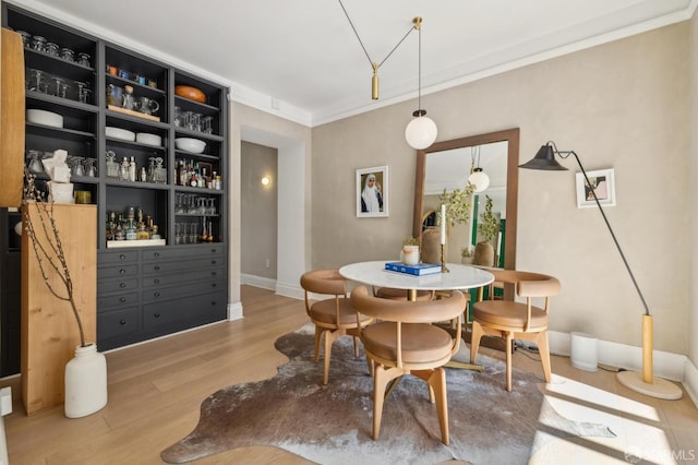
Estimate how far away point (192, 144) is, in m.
3.439
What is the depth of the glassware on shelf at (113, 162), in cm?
294.3
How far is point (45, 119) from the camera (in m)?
2.555
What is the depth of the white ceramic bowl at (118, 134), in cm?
297.1
